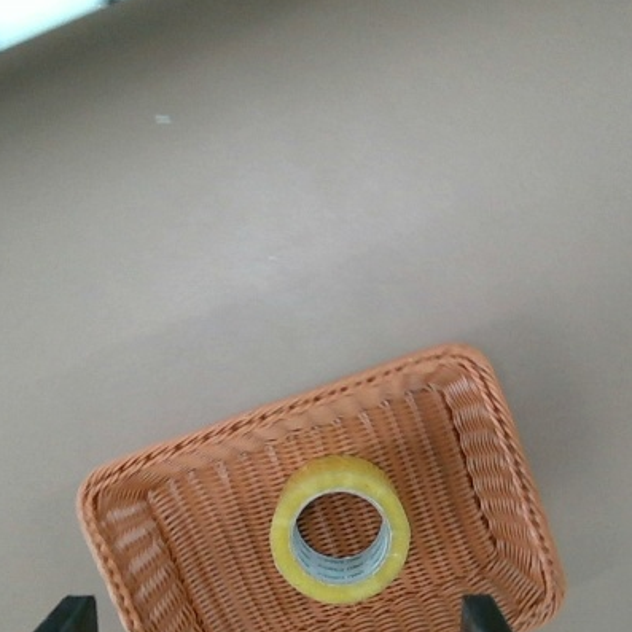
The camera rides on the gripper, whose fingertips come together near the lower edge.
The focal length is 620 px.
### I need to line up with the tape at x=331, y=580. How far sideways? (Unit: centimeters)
right: 1.9 centimeters

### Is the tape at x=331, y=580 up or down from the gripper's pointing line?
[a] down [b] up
a

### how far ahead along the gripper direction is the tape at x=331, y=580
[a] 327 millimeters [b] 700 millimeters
a

